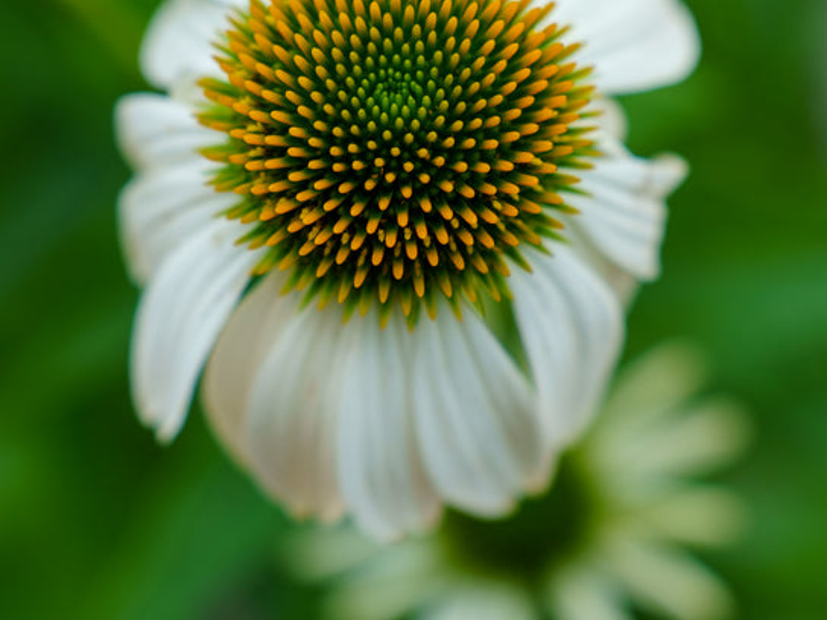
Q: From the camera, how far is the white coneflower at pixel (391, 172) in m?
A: approx. 0.154 m
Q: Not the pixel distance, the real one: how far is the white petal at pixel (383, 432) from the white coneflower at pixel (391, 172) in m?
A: approx. 0.023 m
